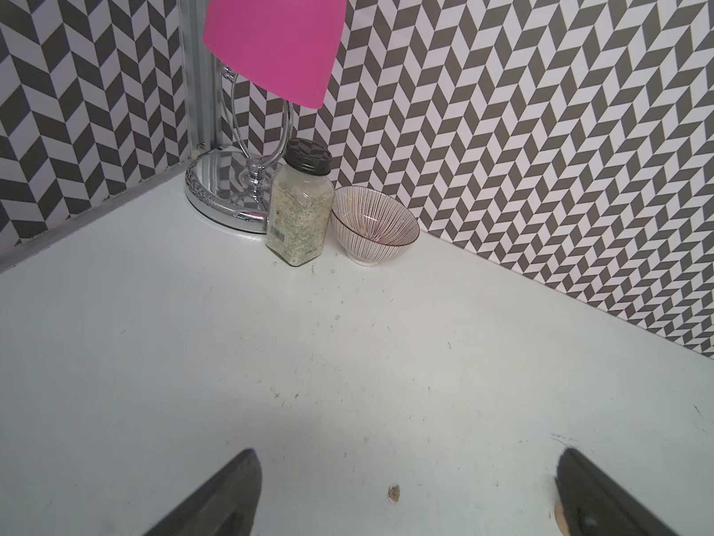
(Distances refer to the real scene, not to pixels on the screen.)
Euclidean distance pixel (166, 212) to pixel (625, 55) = 22.6 inches
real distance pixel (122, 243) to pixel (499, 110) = 18.4 inches
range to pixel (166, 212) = 14.4 inches
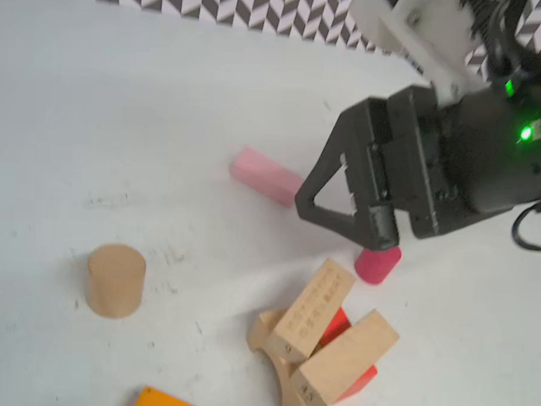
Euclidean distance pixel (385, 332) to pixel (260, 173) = 7.2 inches
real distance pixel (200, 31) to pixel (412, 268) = 15.8 inches
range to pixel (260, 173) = 14.6 inches
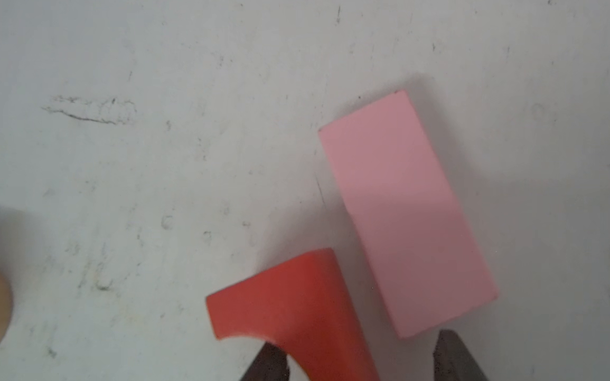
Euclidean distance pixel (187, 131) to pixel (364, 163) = 2.7 inches
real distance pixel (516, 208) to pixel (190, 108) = 4.5 inches
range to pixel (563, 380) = 3.7 inches
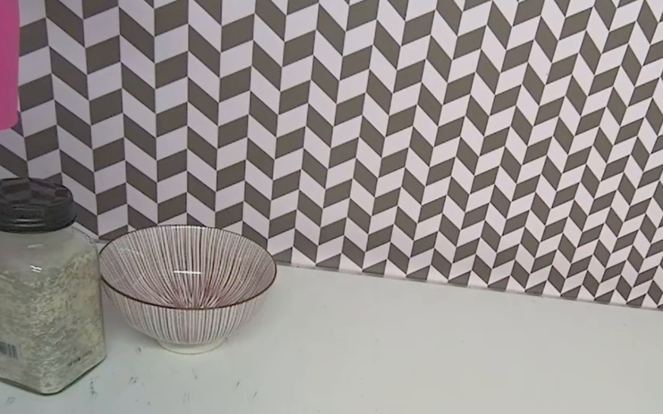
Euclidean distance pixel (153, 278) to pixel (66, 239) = 4.1 inches
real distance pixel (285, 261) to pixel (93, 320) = 9.4 inches
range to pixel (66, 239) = 14.0 inches
